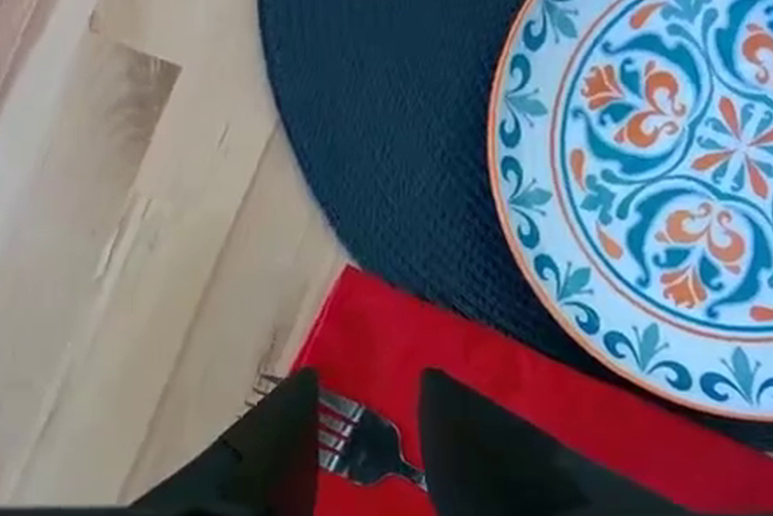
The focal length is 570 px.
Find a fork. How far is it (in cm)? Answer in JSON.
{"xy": [357, 434], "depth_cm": 22.3}
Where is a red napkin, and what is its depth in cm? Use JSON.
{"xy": [385, 336], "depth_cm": 22.6}
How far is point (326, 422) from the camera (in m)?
0.22
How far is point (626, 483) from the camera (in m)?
0.06
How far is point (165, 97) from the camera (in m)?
0.24
